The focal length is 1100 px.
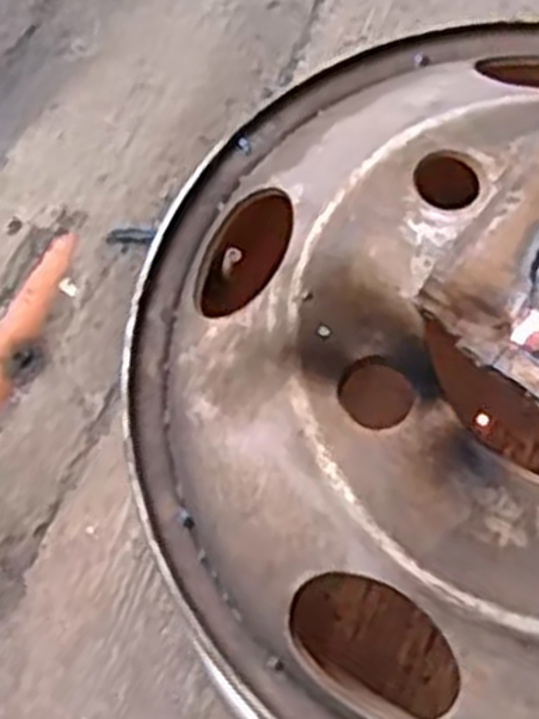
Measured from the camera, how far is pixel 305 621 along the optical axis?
66.3 cm

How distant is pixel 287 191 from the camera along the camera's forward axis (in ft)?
1.84

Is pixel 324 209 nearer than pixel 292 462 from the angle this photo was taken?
No

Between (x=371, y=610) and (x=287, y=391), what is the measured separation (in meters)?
0.21

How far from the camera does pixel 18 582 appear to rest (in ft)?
2.22

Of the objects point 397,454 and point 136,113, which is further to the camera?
point 136,113

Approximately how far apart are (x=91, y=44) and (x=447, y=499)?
0.52 metres

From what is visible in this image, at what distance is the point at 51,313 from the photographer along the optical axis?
0.74 m

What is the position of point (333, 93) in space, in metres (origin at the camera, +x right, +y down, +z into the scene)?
(0.037, -0.152, 0.620)

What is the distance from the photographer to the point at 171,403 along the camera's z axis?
547 mm

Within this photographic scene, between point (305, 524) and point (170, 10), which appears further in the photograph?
point (170, 10)

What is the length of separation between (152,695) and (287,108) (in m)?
0.34

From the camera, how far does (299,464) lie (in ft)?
1.61

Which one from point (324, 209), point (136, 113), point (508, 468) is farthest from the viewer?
point (136, 113)

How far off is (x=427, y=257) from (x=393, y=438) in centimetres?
9.5

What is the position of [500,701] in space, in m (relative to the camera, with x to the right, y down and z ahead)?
(0.096, 0.141, 0.460)

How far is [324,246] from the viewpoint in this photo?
1.748ft

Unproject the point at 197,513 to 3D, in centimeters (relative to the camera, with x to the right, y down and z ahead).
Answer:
(-3.2, 7.0, 51.6)

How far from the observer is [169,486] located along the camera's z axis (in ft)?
1.74

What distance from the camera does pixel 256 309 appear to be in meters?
0.53

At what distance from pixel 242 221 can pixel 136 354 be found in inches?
3.49

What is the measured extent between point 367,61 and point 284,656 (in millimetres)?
335

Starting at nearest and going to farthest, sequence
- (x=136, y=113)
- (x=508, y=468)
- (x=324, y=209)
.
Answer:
(x=508, y=468) → (x=324, y=209) → (x=136, y=113)
